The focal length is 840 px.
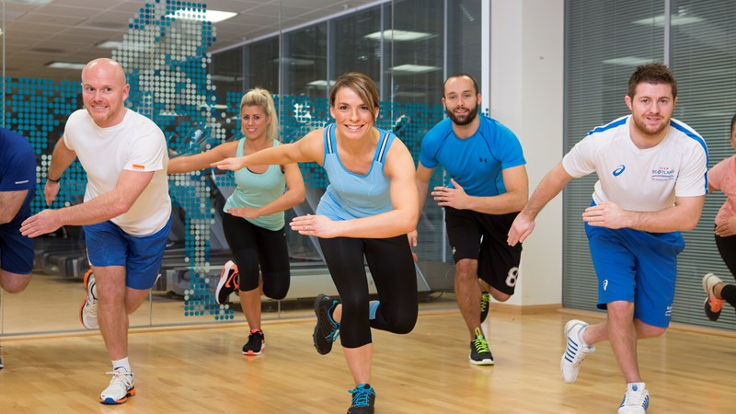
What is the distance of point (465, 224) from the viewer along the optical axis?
470 centimetres

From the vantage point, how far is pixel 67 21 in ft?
18.0

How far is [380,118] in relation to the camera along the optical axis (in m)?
6.84

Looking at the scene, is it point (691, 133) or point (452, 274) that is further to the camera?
point (452, 274)

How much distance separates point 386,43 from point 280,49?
0.99 metres

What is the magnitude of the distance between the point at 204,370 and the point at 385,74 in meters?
3.29

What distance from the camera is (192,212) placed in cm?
586

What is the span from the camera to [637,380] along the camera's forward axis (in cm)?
340

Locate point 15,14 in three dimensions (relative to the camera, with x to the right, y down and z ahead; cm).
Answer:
(-223, -122, 530)

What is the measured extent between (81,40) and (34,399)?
107 inches

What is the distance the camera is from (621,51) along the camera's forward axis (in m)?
6.59

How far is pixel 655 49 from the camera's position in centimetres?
631

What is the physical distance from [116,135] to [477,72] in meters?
4.26

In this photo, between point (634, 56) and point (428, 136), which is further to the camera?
point (634, 56)

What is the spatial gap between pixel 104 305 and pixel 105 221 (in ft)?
1.21

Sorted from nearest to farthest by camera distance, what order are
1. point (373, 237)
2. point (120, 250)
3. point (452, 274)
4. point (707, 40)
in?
point (373, 237)
point (120, 250)
point (707, 40)
point (452, 274)

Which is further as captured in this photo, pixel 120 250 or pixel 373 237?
pixel 120 250

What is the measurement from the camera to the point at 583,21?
6953mm

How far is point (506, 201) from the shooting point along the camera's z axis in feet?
14.7

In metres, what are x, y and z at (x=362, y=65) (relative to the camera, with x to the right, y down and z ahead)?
(-0.04, -1.12, 6.67)

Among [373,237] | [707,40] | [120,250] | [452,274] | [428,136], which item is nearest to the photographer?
[373,237]

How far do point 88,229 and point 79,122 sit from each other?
47 cm

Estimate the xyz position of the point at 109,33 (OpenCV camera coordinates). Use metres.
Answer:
(-1.71, -1.14, 5.53)
